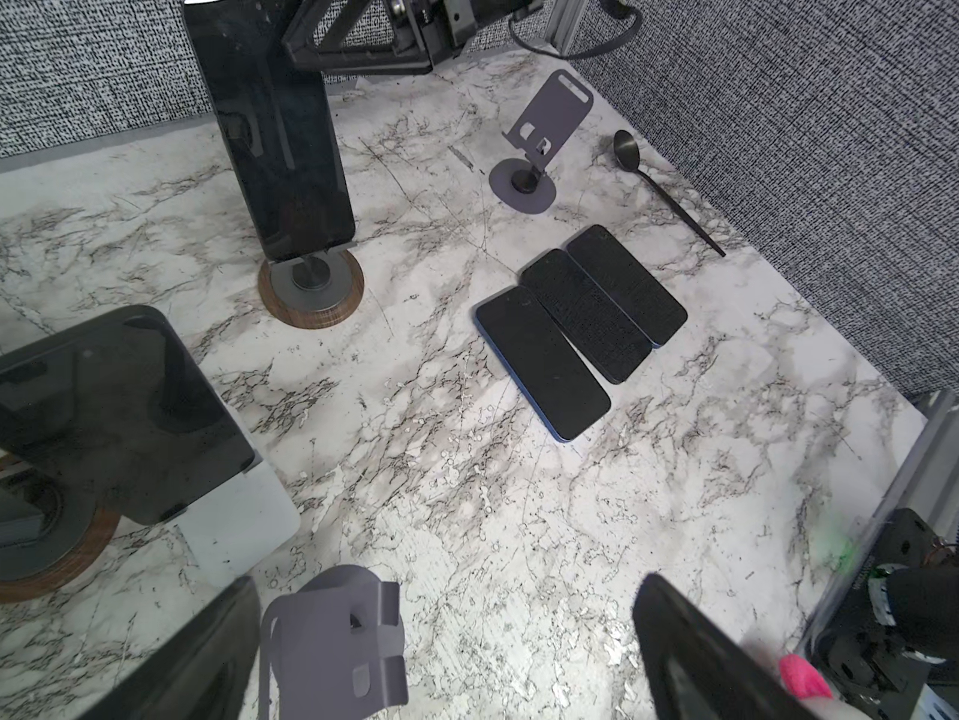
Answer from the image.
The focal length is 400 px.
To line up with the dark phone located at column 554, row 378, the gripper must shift right.
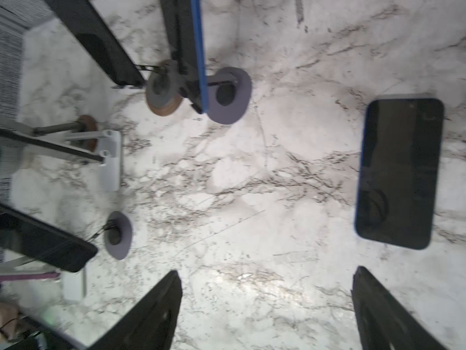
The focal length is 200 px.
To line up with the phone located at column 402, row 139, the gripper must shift right.
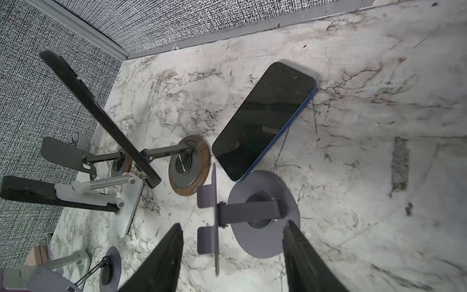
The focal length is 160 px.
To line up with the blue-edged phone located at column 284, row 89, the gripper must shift right.
